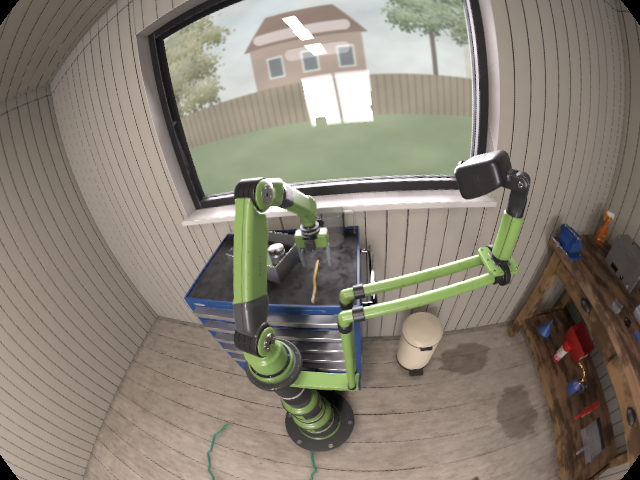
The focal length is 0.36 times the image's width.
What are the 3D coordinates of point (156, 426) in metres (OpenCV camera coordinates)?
(-1.225, 1.397, 1.021)

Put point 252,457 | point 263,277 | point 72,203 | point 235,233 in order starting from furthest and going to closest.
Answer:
1. point 72,203
2. point 252,457
3. point 263,277
4. point 235,233

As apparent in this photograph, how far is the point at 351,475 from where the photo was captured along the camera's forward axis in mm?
800

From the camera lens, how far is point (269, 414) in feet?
3.868

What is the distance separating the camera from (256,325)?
46.6 centimetres

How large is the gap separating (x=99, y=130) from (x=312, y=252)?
4.943 feet

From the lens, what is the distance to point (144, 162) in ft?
3.157

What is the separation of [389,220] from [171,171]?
111.9 cm

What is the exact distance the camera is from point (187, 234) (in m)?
1.220

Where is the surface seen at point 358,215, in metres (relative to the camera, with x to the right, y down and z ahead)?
(0.171, -0.109, 1.017)

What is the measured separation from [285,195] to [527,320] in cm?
176.2

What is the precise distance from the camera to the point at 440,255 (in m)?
1.087

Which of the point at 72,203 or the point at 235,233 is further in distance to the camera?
the point at 72,203

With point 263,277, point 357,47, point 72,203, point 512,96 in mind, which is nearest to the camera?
point 263,277

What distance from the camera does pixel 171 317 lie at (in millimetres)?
1925

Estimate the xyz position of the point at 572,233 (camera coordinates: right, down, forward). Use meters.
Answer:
(1.254, -0.032, 0.658)

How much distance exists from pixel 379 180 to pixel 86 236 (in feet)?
7.267

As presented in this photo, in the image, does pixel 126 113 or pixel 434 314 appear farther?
pixel 434 314

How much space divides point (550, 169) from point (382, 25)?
2.132m

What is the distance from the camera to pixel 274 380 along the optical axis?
524 mm

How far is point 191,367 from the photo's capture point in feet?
4.886

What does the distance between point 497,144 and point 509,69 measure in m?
0.339
